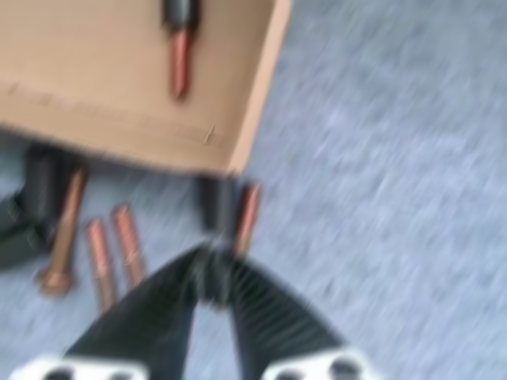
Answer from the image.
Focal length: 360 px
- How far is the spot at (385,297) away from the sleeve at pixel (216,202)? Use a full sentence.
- The spot at (385,297) and the sleeve at pixel (216,202) sit about 0.121 m from each other.
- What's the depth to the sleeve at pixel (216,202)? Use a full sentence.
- In this image, the depth of the sleeve at pixel (216,202) is roughly 0.194 m.
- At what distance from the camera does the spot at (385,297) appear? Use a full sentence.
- The range from the camera to the spot at (385,297) is 0.222 m.
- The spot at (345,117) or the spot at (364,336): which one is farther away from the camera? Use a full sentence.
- Comparing the spot at (345,117) with the spot at (364,336), the object at greater depth is the spot at (364,336).
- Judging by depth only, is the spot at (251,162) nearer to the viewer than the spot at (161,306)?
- no
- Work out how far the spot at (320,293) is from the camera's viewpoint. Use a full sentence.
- The camera sees the spot at (320,293) at a depth of 0.222 m.
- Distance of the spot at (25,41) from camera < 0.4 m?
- yes
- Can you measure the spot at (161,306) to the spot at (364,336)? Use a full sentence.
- The spot at (161,306) and the spot at (364,336) are 0.177 m apart.
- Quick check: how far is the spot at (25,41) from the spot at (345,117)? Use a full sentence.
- The 3D distance between the spot at (25,41) and the spot at (345,117) comes to 0.174 m.
